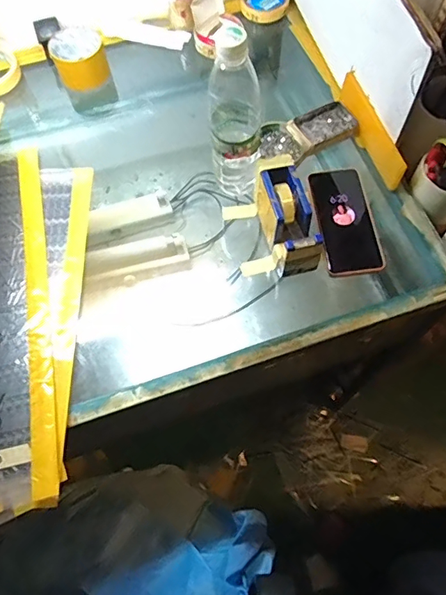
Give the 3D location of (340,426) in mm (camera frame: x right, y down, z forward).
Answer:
(322, 353, 1269)

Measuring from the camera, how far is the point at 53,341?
57.6cm

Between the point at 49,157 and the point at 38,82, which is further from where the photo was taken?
the point at 49,157

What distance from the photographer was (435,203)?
62.8 cm

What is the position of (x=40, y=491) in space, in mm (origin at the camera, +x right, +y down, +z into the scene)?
(-195, 208, 501)

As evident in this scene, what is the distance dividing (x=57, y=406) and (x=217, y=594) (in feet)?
1.188

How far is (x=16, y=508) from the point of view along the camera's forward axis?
1.645ft

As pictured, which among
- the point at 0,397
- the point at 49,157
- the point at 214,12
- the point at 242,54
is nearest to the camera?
the point at 242,54

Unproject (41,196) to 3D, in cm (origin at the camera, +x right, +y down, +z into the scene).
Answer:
(-25.9, -14.4, 67.0)

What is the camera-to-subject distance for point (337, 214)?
61.9cm

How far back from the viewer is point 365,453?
124.8cm

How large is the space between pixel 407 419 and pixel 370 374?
151 millimetres

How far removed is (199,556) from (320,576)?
619 mm

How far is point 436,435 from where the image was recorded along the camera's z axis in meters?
1.228

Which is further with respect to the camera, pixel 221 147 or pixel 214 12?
pixel 214 12

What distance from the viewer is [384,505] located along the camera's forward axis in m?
1.207

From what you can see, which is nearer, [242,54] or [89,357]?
[242,54]

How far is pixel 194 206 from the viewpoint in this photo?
86.7cm

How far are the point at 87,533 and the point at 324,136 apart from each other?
698mm

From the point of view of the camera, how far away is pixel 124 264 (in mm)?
766

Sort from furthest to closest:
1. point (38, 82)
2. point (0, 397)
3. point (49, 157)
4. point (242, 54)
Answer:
point (49, 157), point (38, 82), point (0, 397), point (242, 54)

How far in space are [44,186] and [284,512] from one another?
3.217ft

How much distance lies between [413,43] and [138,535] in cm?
75.5
